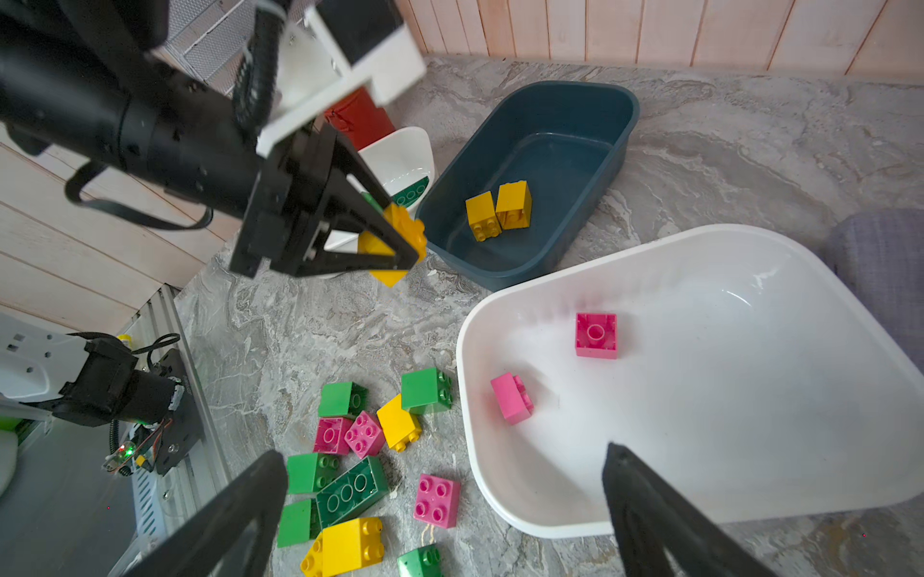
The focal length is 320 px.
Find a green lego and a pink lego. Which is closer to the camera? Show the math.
Green lego: pixel (361, 485), depth ≈ 30.1 cm
Pink lego: pixel (438, 491), depth ≈ 26.8 cm
Comparison: 26.8 < 30.1
Closer to the camera: pink lego
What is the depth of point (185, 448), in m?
0.431
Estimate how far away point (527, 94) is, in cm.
39.9
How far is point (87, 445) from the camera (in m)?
0.531
